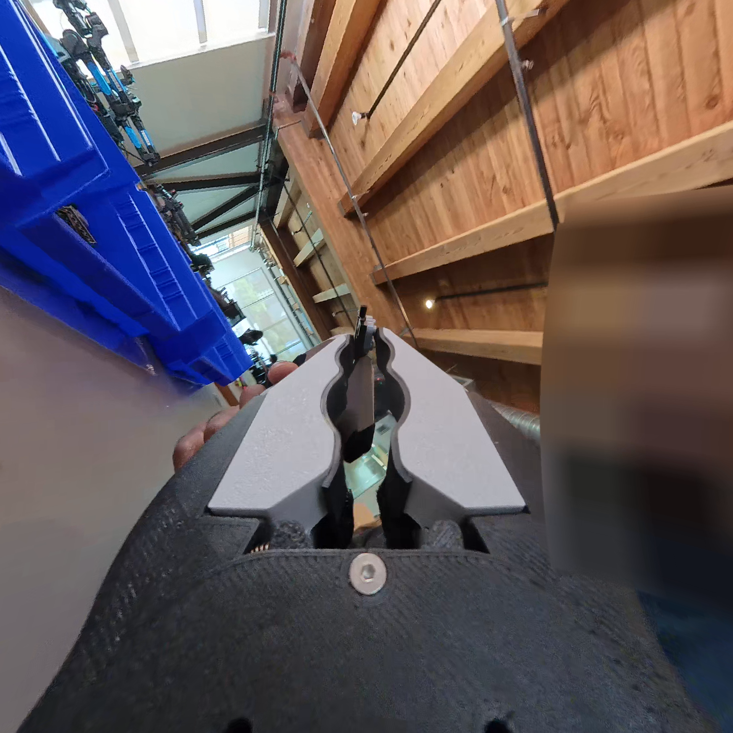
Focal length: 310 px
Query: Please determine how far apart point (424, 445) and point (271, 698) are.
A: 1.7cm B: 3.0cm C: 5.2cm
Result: C
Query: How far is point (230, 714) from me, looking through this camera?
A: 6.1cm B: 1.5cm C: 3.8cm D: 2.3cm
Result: C
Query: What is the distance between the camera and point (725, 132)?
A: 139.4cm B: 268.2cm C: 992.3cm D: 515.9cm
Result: A
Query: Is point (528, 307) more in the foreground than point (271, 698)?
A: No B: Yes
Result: A
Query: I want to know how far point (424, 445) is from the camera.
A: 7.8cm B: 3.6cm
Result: A
